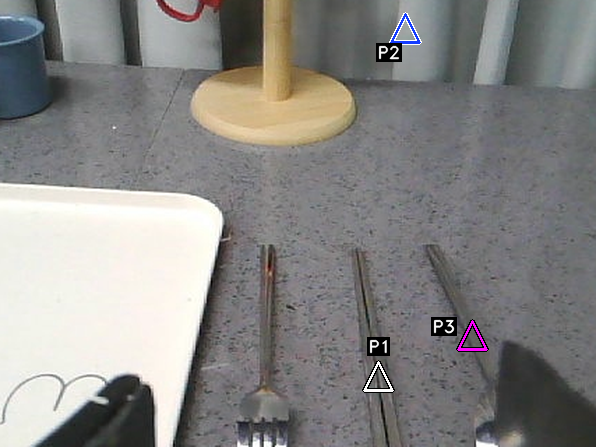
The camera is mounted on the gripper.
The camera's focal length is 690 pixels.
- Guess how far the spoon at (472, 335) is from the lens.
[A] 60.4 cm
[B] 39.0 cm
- B
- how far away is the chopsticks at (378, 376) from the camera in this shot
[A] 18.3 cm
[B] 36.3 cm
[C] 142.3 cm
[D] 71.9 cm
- B
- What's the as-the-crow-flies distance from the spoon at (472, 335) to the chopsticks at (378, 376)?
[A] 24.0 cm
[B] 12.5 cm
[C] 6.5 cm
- C
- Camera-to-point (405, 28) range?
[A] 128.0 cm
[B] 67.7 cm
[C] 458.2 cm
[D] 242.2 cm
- B
